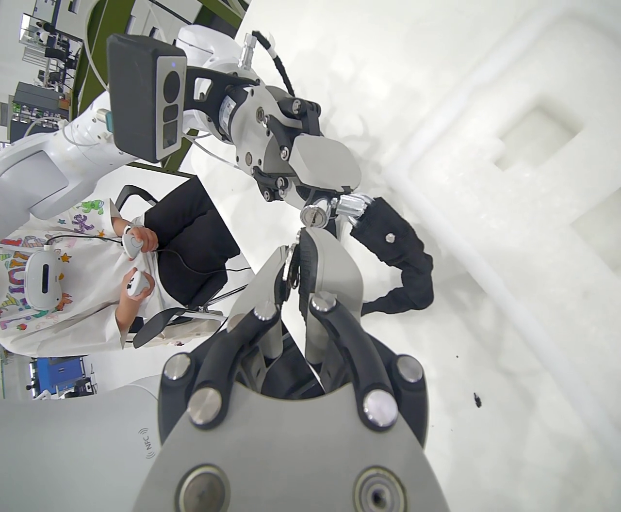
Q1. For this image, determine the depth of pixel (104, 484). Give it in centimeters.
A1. 22.6

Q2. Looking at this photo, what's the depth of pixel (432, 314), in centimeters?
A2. 24.7

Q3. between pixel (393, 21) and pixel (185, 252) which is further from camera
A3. pixel (185, 252)

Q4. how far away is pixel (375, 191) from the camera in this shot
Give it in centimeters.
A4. 28.0

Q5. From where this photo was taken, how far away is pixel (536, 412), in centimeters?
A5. 18.8

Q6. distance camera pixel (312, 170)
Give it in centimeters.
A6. 15.2

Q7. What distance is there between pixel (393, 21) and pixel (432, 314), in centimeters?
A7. 34.0

